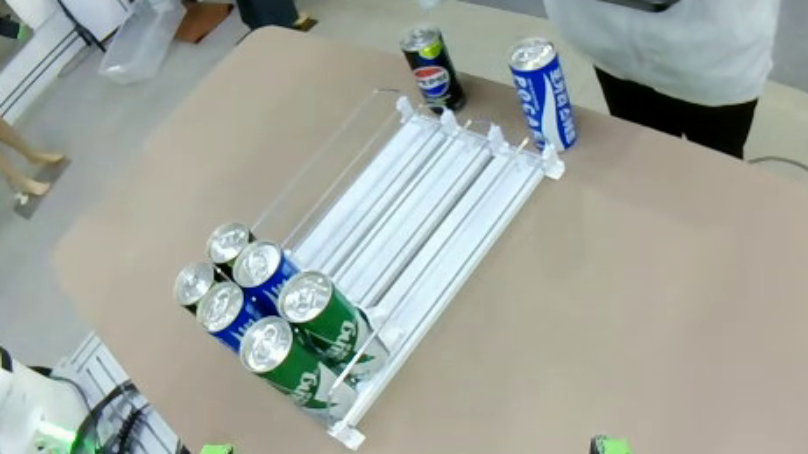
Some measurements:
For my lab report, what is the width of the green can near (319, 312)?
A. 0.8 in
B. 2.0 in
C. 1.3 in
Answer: B
